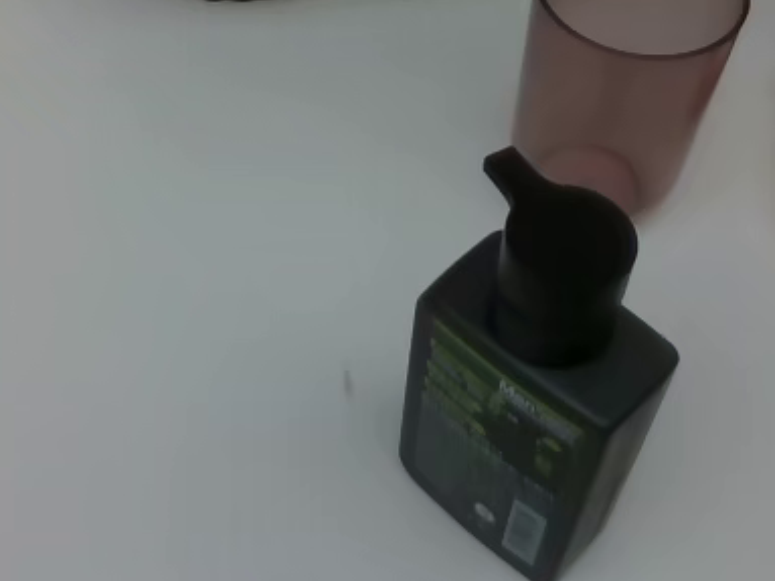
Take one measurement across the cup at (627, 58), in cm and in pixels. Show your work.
Physical span ≈ 6.9 cm
Opposite edges: (528, 16), (710, 94)
Span in the image = √((710 - 528)² + (94 - 16)²) = 198 px
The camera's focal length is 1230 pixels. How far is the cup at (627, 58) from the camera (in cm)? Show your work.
Depth = focal length · physical span / span in the image = 1230 · 6.9 / 198 = 42.9 cm
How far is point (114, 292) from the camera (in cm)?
46.8
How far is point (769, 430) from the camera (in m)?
0.439
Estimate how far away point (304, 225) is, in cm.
49.1
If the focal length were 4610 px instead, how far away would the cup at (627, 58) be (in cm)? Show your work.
Depth = focal length · physical span / span in the image = 4610 · 6.9 / 198 = 160.7 cm
